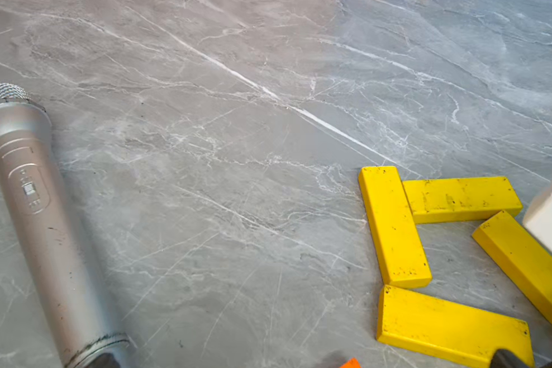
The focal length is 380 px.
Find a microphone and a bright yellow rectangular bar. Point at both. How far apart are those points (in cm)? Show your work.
Microphone: pixel (6, 121), depth: about 25.9 cm
Bright yellow rectangular bar: pixel (446, 200), depth: about 28.8 cm
Gap across the image: about 31.8 cm
Depth gap = 28.8 - 25.9 = 2.9 cm
Total distance = sqrt(gap across the image^2 + depth gap^2) = sqrt(31.8^2 + 2.9^2) = 31.9 cm
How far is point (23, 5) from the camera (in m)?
0.42
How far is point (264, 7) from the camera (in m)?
0.47
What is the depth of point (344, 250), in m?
0.27
